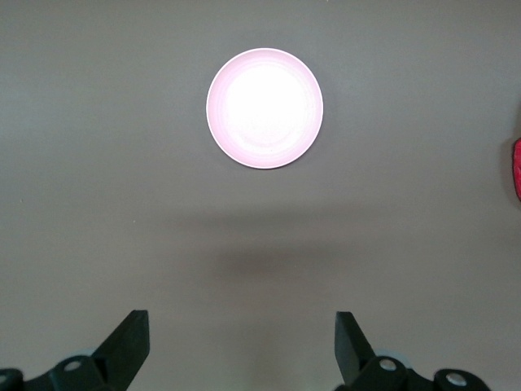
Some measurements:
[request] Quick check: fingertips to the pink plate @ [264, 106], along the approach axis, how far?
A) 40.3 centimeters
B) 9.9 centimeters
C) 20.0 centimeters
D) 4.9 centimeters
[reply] A
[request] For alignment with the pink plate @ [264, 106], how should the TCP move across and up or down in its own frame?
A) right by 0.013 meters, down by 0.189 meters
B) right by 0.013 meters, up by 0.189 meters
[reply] B
